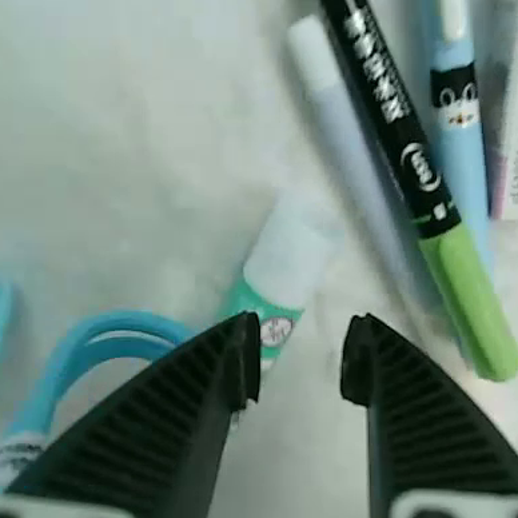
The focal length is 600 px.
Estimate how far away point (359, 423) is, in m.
0.202
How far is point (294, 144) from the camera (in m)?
0.172
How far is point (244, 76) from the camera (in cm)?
16.7
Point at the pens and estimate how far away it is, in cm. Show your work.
Pixel: (381, 131)
Opposite edges: (386, 161), (427, 143)
Span in pixels = √((427 − 386)² + (161 − 143)²) = 45 px
Real span ≈ 1.2 cm
Distance from the camera = focal length × real span / span in pixels = 600 × 1.2 / 45 = 16.0 cm
